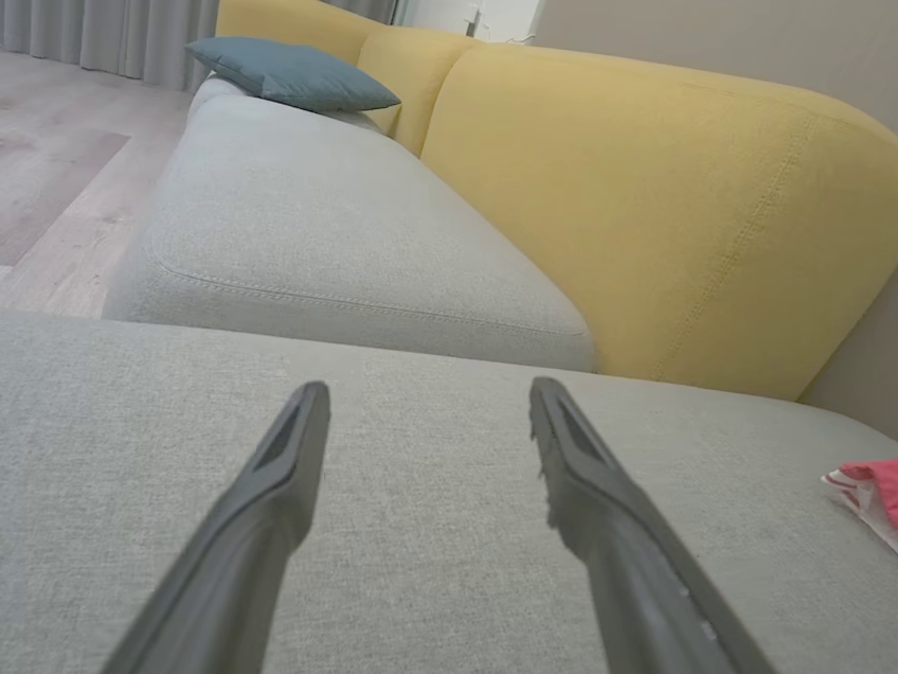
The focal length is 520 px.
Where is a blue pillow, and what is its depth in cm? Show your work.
Location: (295, 75)
Edge pixels: (185, 45), (399, 102)
Size in pixels = √((399 - 185)² + (102 - 45)²) = 221 px
Actual size ≈ 65.9 cm
Distance = focal length · actual size / size in pixels = 520 · 65.9 / 221 = 155.1 cm
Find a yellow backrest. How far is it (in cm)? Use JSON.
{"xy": [705, 194], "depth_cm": 59.6}
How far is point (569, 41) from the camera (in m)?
1.464
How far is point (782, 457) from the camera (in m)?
0.403
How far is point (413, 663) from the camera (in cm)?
17.5
